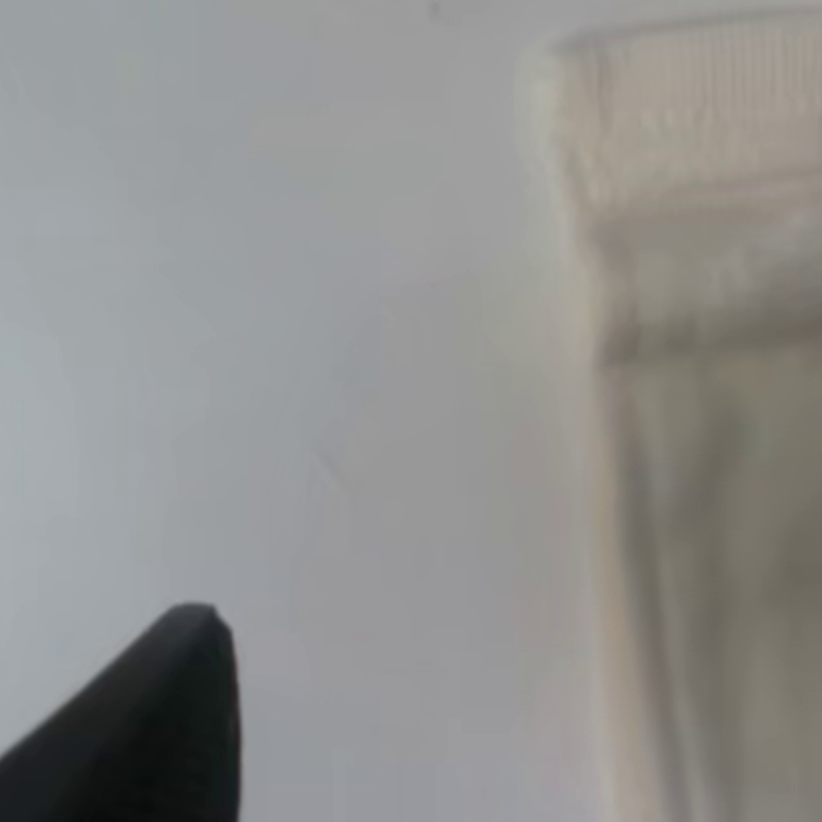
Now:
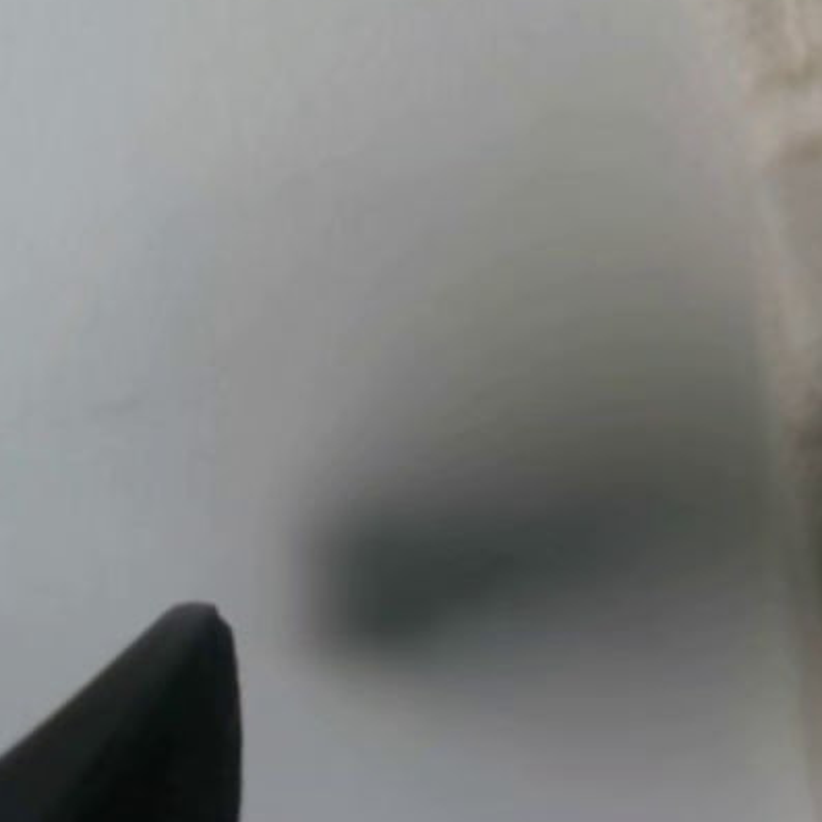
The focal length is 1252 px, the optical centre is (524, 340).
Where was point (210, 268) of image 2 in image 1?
out of view
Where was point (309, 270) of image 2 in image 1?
[52, 626]
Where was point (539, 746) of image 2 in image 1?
out of view
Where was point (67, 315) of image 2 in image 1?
out of view
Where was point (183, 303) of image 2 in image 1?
out of view
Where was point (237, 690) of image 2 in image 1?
on the gripper
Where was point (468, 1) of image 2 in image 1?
[140, 462]
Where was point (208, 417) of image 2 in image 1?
out of view
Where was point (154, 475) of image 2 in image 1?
out of view
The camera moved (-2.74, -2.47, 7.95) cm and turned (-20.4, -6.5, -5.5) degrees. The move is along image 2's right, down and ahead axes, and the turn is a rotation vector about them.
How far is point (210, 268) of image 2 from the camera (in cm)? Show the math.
Match in image 1: out of view, so can't triangulate
Estimated depth ≈ 10.4 cm
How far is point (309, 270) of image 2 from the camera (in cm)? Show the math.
Match in image 1: (52, 626)
Lens distortion: small
Without the rotation = (52, 626) rotated by (20.4, 6.5, 5.5) degrees = (210, 135)
Disparity in y = 135 - 270 = -135 px
Pixels from centre = 135 - 340 = -205 px
Depth = (focal length * move down - pixels from centre * move ahead) / disparity = (1252 * (-2.47) - (-205) * 7.95) / (-135) = (-3092.44 - (-1629.75)) / (-135) = -1462.69 / (-135) = 10.8 cm
